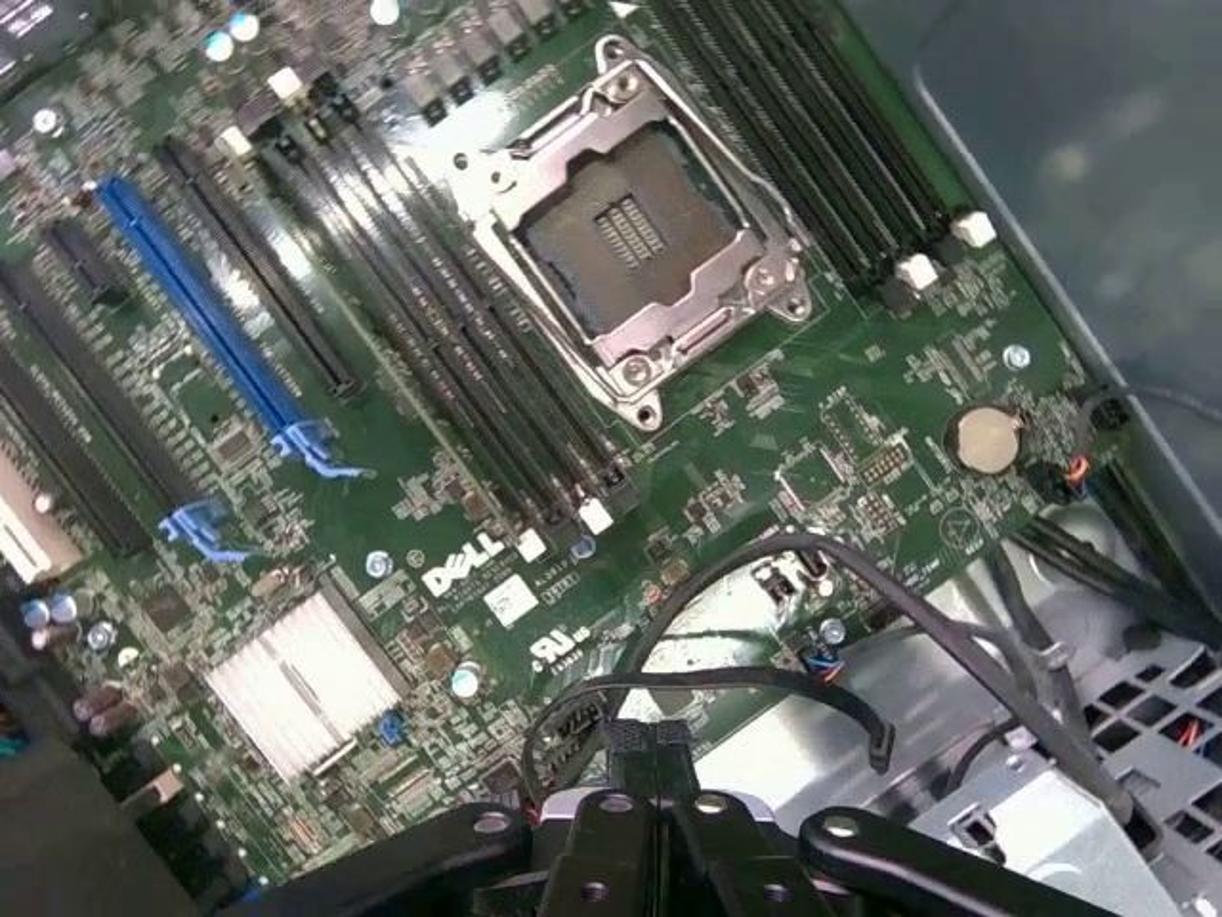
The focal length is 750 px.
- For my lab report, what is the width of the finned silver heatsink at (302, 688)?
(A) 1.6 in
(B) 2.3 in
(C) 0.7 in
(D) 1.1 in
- (A) 1.6 in
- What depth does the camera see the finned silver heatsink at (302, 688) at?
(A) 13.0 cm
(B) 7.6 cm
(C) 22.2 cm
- (C) 22.2 cm
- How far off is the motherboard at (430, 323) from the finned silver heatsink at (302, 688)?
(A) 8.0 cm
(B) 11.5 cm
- (B) 11.5 cm
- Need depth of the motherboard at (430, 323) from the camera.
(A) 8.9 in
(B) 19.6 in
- (A) 8.9 in
